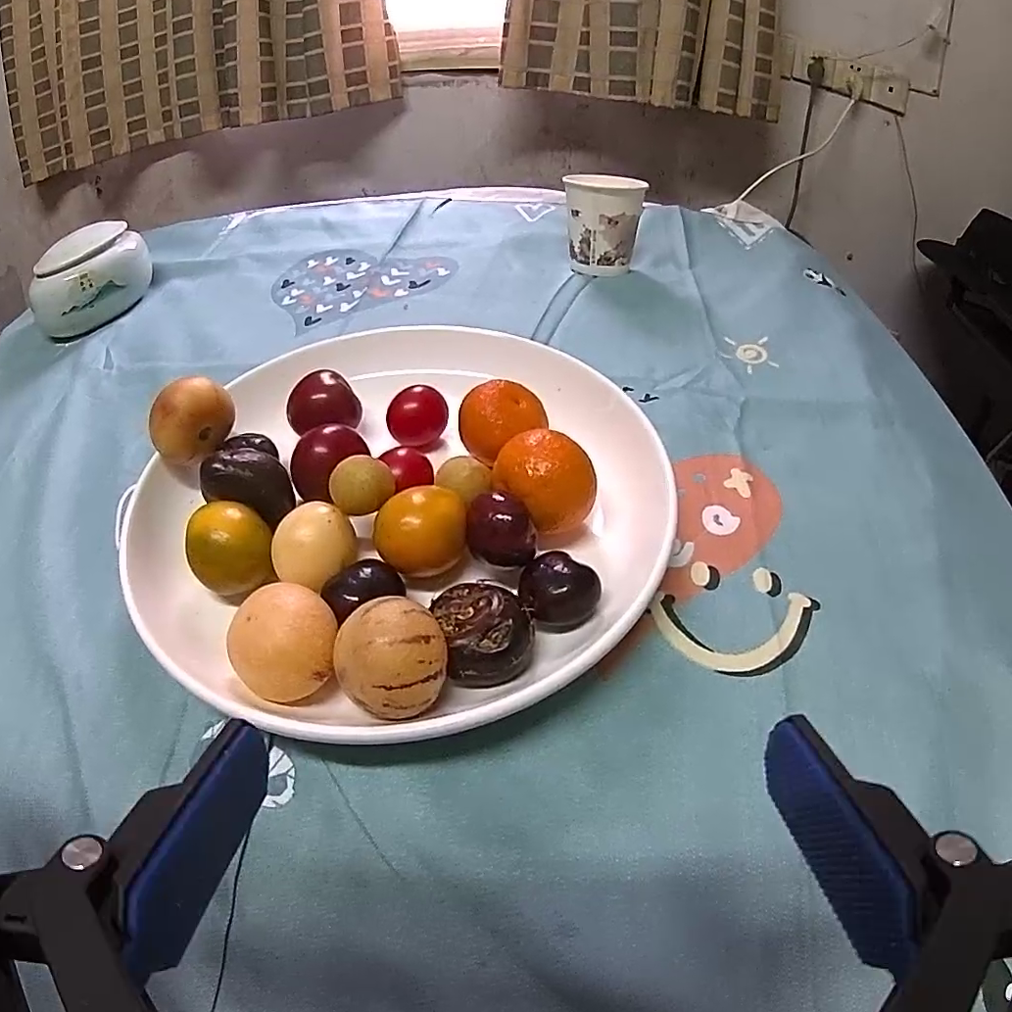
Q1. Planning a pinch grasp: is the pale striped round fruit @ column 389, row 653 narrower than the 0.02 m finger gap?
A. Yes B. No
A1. B

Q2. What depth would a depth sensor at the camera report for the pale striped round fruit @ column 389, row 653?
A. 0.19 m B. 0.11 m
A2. A

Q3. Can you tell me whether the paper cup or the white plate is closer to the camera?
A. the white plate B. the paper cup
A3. A

